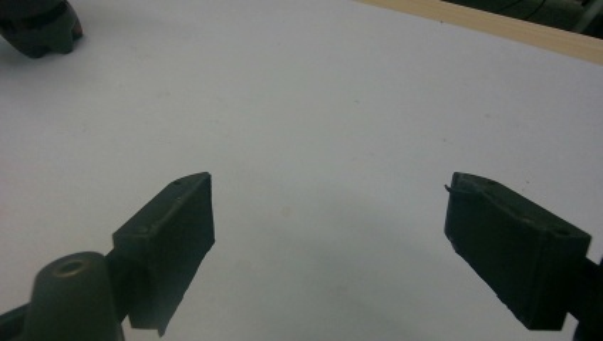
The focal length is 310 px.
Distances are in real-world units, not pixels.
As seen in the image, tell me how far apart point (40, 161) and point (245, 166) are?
149 mm

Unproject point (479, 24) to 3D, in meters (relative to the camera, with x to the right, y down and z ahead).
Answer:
(0.197, -0.160, 0.338)

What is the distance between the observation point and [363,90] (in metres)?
0.269

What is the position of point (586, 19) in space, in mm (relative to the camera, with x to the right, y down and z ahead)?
(1014, -537, 1095)

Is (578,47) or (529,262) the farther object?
(578,47)

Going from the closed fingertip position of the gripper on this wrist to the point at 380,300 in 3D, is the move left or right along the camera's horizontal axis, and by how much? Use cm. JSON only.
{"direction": "right", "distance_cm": 3.5}

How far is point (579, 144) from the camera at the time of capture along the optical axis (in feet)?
0.781

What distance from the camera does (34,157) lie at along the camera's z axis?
224 millimetres

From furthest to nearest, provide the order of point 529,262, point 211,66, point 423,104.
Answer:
point 211,66 → point 423,104 → point 529,262

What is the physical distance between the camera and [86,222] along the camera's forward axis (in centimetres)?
19.5

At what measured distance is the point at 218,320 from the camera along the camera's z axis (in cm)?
16.4

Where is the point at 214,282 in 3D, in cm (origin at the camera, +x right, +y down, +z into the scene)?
(-4.9, 6.4, 17.5)

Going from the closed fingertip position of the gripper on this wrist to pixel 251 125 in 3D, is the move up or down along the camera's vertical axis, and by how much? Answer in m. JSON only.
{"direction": "up", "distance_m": 0.041}

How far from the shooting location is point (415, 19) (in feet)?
1.108

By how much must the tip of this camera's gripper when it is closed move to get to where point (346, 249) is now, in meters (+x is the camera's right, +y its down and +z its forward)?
(0.019, 0.042, 0.075)

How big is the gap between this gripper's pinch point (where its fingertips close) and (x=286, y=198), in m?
0.097

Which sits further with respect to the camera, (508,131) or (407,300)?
(508,131)

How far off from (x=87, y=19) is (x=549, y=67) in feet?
1.544

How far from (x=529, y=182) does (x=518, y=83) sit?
0.113m

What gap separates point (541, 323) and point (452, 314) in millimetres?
111

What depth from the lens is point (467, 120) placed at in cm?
25.1

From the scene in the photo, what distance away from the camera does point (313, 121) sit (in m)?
0.247

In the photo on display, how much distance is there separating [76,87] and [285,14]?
216mm

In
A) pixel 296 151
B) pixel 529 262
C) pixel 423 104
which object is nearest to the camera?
pixel 529 262

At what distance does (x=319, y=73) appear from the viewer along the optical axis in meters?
0.281

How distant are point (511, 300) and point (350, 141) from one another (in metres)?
0.171

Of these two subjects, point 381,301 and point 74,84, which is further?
point 74,84
